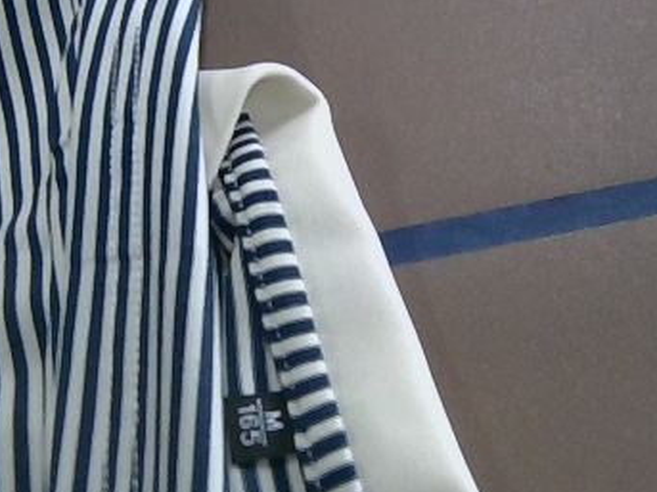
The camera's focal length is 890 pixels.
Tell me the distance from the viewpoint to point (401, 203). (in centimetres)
21.9
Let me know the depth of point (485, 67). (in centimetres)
23.3
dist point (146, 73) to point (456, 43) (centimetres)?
8.2
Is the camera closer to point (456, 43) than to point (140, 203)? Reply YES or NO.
NO.
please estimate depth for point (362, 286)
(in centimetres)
20.1
